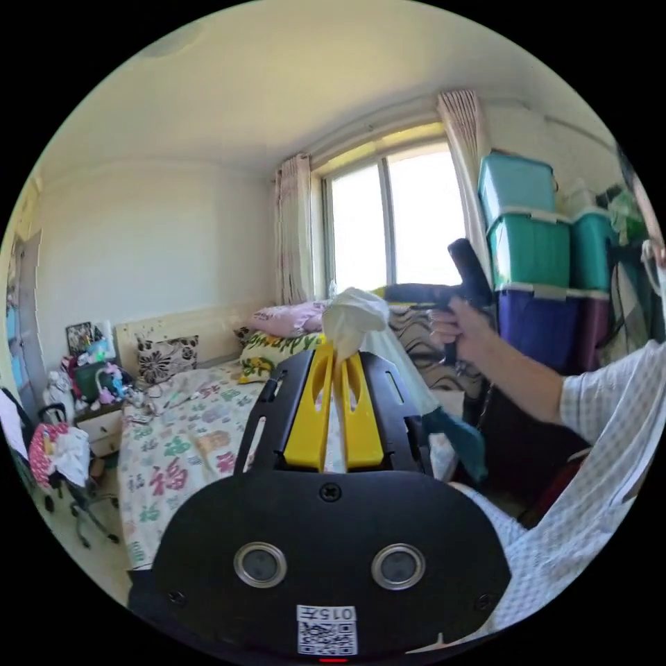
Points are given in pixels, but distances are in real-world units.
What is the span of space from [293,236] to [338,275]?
0.80m

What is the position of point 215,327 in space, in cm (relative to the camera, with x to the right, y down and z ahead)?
(-159.0, -15.4, 223.8)

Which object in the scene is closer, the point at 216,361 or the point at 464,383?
the point at 464,383

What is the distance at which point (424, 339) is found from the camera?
1.39 metres

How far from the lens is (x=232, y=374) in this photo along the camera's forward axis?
189.6 cm

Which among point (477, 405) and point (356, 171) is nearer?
point (477, 405)

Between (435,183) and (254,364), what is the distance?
8.700 feet

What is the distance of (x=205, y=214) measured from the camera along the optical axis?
1.96 meters

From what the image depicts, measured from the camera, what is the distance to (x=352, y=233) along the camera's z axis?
224.2cm

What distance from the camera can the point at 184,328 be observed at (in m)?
1.94

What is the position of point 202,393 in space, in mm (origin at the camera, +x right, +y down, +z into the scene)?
(-1247, 498, 1508)

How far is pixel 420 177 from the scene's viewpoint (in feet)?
5.04

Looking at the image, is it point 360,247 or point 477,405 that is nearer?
point 477,405

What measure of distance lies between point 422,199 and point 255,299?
2.52m

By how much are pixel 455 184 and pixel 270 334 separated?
247.4cm

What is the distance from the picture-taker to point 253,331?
2309 millimetres

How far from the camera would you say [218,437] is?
3.328ft

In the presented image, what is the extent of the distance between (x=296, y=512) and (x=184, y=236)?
298.5 cm

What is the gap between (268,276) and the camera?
2.82m

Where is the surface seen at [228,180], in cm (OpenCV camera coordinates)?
(-163.4, -236.3, 204.7)

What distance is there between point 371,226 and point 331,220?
642 mm
